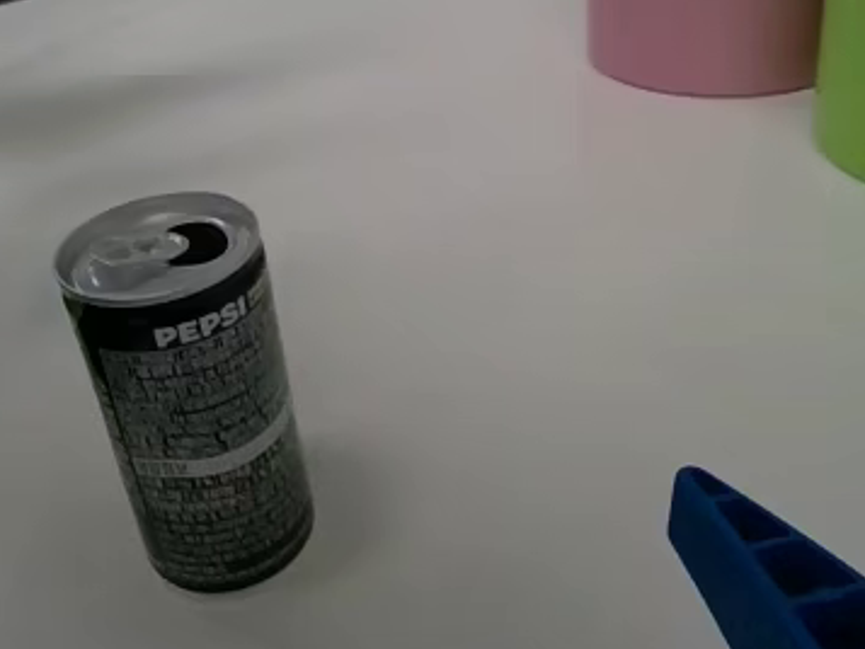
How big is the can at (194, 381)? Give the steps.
Physical span ≈ 11.2 cm
Opposite edges: (142, 199), (253, 585)
Span in pixels = sqrt((253 - 142)^2 + (585 - 199)^2) = 402 px
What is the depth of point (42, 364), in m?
0.379
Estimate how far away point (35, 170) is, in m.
0.546
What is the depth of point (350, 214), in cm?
45.3
